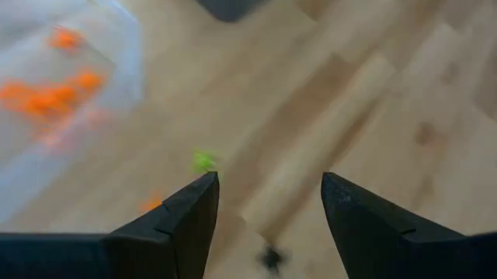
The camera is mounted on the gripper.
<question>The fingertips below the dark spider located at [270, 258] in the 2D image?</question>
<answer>No.</answer>
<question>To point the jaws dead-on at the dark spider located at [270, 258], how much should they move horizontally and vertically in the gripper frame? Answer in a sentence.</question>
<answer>It's 0.8 centimetres to the right and 12.4 centimetres down in the gripper's frame.</answer>
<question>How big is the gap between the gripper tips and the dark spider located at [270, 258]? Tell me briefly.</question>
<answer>About 14.9 centimetres straight-line.</answer>
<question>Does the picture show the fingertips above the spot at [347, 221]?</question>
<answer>Yes.</answer>
